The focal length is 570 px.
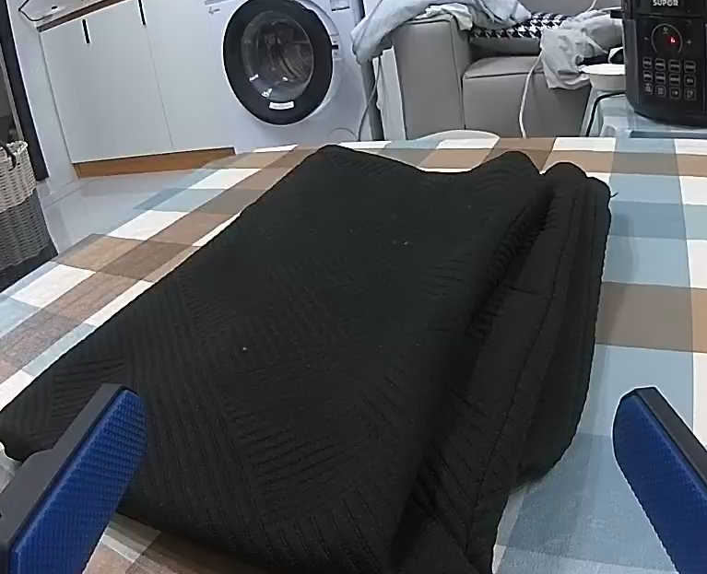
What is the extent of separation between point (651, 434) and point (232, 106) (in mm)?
2394

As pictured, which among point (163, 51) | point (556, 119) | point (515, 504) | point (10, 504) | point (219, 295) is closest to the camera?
point (10, 504)

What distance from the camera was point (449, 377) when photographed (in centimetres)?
22.8

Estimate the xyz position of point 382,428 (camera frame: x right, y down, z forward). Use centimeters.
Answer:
(1.0, 5.2, 20.1)

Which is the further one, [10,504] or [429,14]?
[429,14]

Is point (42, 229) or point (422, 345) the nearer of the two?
point (422, 345)

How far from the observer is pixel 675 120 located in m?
0.849

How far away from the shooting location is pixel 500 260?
0.294 meters

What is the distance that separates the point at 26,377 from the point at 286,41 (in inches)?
75.52

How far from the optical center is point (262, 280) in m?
0.323

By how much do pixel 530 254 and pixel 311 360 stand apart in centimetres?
14.2

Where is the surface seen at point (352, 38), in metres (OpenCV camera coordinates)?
(-0.007, -0.790, 1.675)

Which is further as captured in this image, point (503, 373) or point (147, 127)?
point (147, 127)

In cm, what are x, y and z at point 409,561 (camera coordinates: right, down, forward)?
(1.6, 8.2, 15.4)

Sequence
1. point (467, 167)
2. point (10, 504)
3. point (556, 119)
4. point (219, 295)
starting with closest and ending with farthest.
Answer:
point (10, 504) → point (219, 295) → point (467, 167) → point (556, 119)

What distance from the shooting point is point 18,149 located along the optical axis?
4.523 ft

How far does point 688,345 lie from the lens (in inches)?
10.01

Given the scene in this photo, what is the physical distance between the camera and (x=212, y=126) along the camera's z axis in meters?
2.387

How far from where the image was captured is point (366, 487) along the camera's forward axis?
17.5 centimetres

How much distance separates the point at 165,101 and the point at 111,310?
2.314 metres

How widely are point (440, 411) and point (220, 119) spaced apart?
7.736 ft

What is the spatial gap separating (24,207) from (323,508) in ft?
5.194

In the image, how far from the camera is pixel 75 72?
254.1cm
